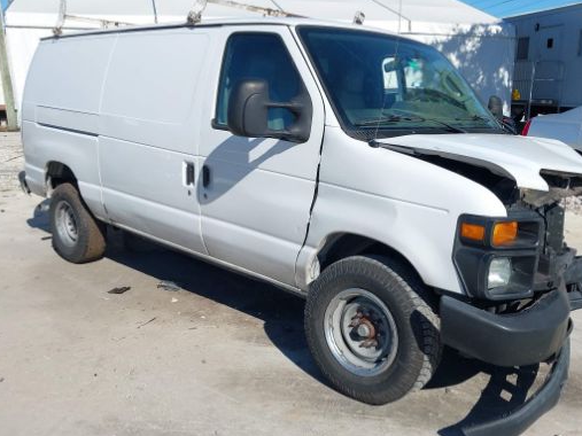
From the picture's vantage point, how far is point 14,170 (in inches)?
469

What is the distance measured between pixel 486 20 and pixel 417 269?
16.9 metres

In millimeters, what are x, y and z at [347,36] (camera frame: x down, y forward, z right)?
(-1255, 4139, 389)

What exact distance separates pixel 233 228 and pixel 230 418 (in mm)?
1286

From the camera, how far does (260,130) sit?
11.6ft

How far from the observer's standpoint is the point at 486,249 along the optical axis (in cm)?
293

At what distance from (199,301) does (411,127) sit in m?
2.61

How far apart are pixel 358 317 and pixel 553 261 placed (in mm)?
1169

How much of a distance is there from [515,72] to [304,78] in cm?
1709

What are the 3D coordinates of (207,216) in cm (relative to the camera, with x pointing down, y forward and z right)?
(-1, 439, -60)

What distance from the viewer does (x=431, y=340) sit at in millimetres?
3218

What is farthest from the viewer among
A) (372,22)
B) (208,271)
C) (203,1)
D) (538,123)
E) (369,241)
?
(372,22)

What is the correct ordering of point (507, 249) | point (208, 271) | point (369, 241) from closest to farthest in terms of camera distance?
point (507, 249) < point (369, 241) < point (208, 271)

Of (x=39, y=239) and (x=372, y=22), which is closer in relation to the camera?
(x=39, y=239)

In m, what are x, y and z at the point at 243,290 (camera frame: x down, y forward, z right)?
(0.67, 5.59, -0.43)

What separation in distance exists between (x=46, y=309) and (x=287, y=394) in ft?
8.13

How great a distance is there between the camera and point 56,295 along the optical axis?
5479 mm

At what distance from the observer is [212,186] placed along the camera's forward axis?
4288mm

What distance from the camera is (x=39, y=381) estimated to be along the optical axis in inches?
155

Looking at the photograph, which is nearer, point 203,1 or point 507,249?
point 507,249

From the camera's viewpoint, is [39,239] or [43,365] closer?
[43,365]

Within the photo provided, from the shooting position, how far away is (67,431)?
3.38m

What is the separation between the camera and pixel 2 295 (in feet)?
18.0
